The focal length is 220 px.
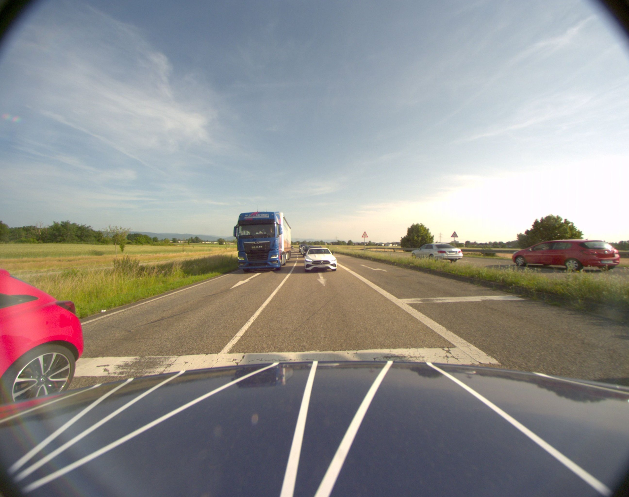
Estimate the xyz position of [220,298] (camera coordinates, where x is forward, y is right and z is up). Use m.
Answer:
(7.39, -3.18, -1.60)

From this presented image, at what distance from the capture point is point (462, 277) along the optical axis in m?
8.98

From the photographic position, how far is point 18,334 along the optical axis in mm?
2005

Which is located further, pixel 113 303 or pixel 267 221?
pixel 267 221

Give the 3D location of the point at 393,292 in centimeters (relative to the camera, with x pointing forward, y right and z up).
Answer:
(753, 266, -140)

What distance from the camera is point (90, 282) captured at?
753 cm

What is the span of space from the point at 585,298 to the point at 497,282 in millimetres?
2359

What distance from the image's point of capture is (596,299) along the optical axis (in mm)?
4882

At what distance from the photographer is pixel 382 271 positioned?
42.2 ft

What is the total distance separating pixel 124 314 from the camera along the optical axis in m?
5.93

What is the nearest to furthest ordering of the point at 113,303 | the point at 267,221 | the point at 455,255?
the point at 113,303
the point at 267,221
the point at 455,255

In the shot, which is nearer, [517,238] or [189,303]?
[189,303]

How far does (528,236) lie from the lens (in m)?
25.6

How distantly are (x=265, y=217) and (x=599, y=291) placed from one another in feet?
42.4

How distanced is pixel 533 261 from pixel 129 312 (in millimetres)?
18129

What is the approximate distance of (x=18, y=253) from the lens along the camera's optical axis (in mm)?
31971

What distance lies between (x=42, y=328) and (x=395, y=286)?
8617mm

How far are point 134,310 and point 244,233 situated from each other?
8081 millimetres

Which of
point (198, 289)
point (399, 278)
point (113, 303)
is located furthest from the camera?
point (399, 278)

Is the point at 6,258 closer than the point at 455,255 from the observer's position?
No

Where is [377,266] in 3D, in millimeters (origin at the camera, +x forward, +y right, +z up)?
(15625, 4372, -1126)

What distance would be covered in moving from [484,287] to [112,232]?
37.5 meters

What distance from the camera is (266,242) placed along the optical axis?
42.6 ft
